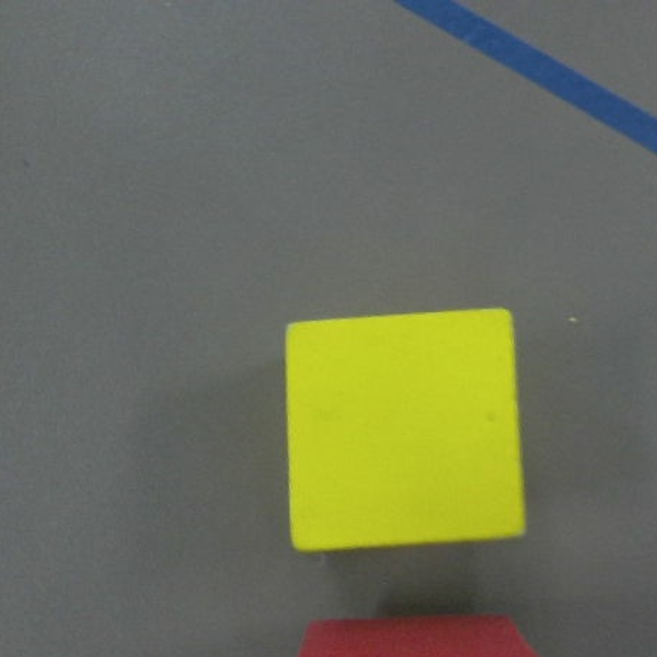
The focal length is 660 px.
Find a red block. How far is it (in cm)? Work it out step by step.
Pixel: (435, 650)
Edges: (301, 651), (531, 651)
Apparent size = 531 − 301 = 230 px
Actual size ≈ 5.4 cm
Depth = focal length × actual size / apparent size = 660 × 5.4 / 230 = 15.5 cm
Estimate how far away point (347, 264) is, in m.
0.222
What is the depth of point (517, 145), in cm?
22.6
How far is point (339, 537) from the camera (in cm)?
15.4
